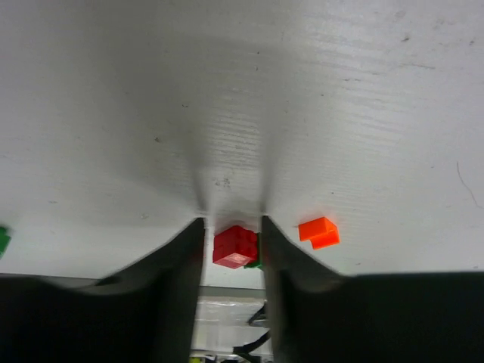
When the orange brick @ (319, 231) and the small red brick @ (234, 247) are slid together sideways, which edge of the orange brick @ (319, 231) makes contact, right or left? Left
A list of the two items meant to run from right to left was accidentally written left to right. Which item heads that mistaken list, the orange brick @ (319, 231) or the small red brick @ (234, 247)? The small red brick
